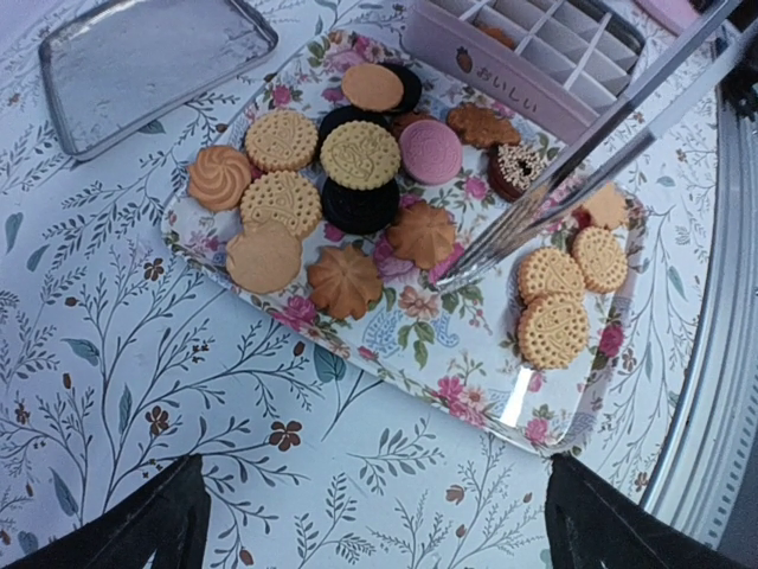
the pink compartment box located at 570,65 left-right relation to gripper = right
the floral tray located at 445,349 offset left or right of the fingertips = right 1.6 inches
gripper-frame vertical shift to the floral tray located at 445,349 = down 1.9 inches
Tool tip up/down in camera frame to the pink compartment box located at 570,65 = up
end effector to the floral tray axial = 5.1 inches
